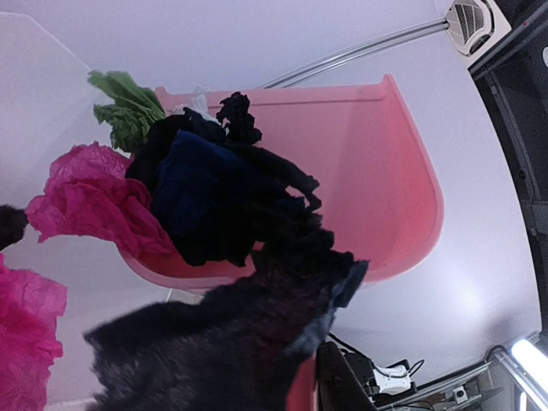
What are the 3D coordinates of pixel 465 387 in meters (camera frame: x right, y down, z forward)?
(0.615, 0.585, 0.716)

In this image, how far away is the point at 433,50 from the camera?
0.716m

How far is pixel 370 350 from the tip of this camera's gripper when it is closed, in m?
0.852

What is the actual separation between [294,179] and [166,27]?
405 millimetres

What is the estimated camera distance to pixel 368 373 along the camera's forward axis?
46.3 cm

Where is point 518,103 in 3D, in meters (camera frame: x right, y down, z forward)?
(2.428, -1.024, 2.205)

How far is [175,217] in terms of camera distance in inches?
5.25

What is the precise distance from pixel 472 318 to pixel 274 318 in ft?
3.061

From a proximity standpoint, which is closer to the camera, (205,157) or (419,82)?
(205,157)

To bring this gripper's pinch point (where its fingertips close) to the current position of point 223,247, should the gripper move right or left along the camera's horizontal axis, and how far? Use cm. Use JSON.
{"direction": "left", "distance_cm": 2.4}

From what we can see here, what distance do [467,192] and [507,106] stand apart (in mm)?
2519

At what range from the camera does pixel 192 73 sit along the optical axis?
1.857 feet

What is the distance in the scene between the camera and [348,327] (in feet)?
2.668

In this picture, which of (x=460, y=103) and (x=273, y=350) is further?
(x=460, y=103)

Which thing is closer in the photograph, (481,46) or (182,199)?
(182,199)

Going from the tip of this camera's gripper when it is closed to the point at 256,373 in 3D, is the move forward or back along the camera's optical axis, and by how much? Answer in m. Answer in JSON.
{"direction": "back", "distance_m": 0.022}

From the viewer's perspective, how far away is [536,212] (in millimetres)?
2369

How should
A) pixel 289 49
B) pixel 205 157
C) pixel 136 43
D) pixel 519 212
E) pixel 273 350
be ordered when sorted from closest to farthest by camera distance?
pixel 273 350 < pixel 205 157 < pixel 136 43 < pixel 289 49 < pixel 519 212

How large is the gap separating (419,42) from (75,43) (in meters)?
0.845

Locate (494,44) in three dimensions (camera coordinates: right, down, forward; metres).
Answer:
(1.703, -1.255, 1.672)

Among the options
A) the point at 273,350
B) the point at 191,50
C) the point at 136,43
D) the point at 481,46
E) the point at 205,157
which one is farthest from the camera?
the point at 481,46

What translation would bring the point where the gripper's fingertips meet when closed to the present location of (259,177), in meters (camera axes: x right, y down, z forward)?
(-0.008, -0.064, 0.044)

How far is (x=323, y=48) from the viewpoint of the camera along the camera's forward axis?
2.249 feet

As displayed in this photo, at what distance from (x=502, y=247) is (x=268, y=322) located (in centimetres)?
91.9

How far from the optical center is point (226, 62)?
585mm

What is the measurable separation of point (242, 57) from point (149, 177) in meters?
0.545

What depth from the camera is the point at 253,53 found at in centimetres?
59.2
